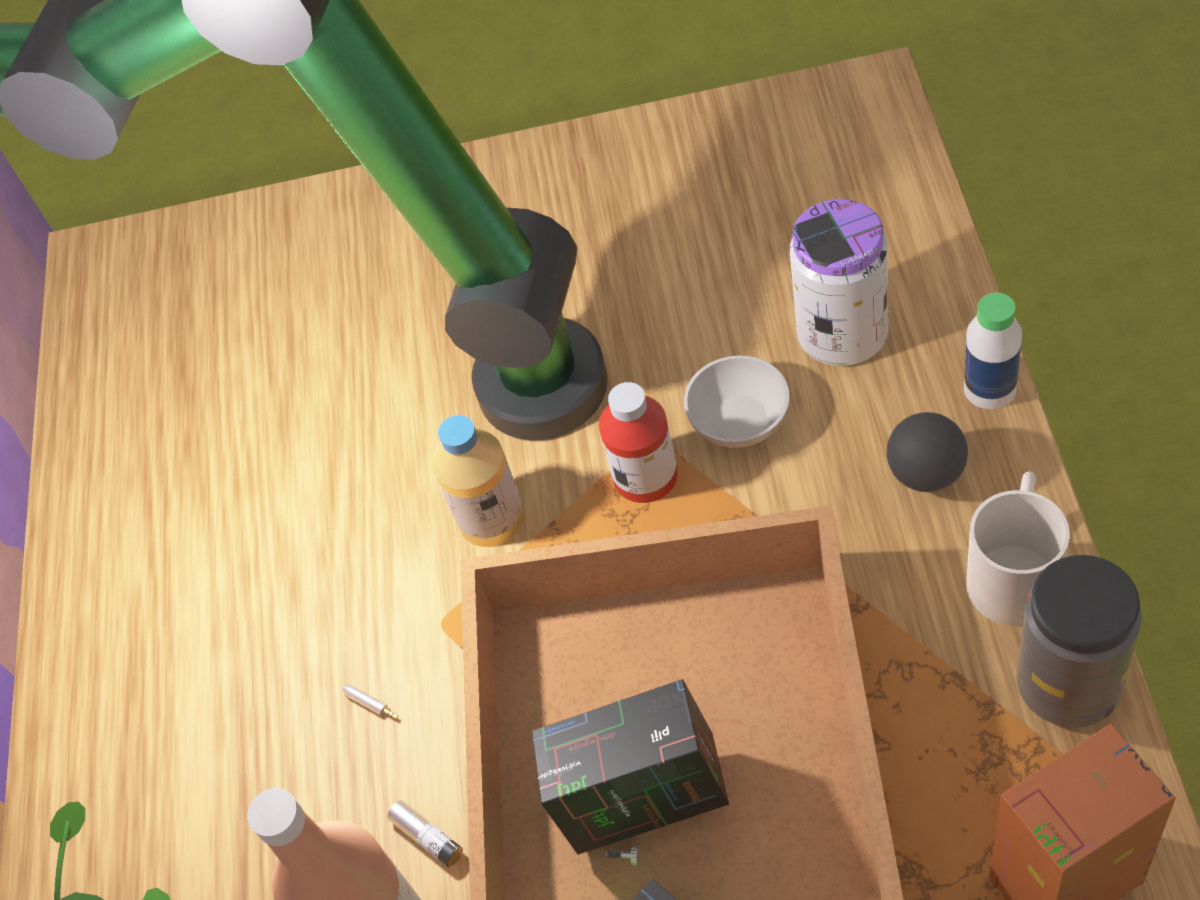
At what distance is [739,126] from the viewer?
1.624 m

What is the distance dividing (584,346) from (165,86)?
1.640 m

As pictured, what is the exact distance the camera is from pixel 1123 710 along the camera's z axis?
1223 millimetres

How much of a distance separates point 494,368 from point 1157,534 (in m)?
1.007

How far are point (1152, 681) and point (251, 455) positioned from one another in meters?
1.115

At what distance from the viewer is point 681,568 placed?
4.318ft

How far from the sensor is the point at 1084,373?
2188 mm

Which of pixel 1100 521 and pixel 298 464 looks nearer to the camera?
pixel 298 464

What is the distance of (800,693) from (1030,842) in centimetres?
27.2

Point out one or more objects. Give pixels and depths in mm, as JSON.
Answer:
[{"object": "jar", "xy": [840, 282], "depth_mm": 1340}, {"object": "bottle", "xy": [477, 483], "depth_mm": 1314}]

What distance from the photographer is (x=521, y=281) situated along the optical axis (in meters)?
1.311

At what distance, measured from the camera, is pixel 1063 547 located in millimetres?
1212

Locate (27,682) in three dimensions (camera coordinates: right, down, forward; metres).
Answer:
(-0.494, 0.201, 1.389)

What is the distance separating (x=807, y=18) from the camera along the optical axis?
2656 mm

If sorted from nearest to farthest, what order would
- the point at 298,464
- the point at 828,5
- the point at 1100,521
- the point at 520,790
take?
1. the point at 520,790
2. the point at 298,464
3. the point at 1100,521
4. the point at 828,5

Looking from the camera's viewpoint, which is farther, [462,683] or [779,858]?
[462,683]

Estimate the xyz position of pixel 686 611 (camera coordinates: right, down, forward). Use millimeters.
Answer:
(71, 133, 1323)

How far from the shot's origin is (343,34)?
112.4 centimetres
